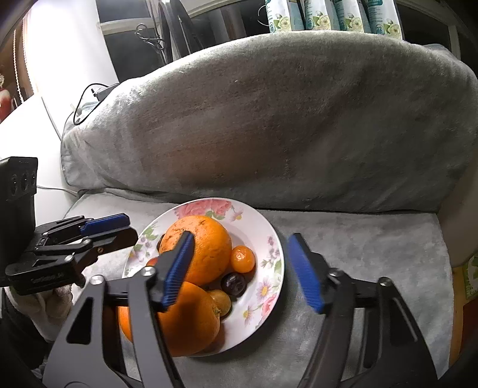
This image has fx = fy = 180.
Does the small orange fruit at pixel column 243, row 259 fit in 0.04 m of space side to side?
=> Yes
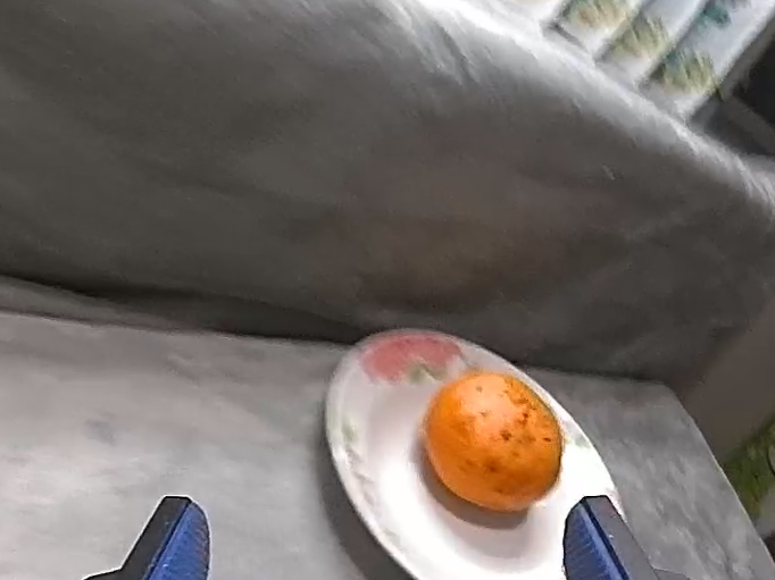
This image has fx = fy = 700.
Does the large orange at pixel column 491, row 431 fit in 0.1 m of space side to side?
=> Yes
